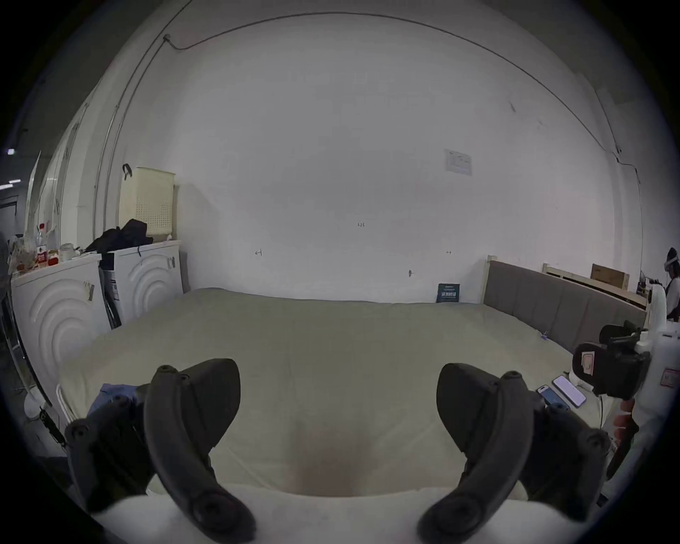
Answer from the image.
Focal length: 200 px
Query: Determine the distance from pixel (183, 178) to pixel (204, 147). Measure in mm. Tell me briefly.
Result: Around 283 millimeters, point to point.
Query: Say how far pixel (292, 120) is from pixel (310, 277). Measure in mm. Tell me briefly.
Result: 1045 millimeters or so.
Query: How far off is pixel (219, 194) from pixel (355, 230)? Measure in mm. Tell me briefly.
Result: Roughly 950 millimeters.
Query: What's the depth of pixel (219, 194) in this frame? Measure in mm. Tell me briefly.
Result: Roughly 1140 millimeters.
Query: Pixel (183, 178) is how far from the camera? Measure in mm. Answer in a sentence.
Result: I'd estimate 1103 millimeters.
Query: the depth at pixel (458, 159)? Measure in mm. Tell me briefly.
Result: 1097 millimeters from the camera.
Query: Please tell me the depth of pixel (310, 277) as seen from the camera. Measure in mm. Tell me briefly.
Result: Roughly 1242 millimeters from the viewpoint.
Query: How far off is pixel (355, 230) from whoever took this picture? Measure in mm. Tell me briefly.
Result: Estimated at 1193 millimeters.
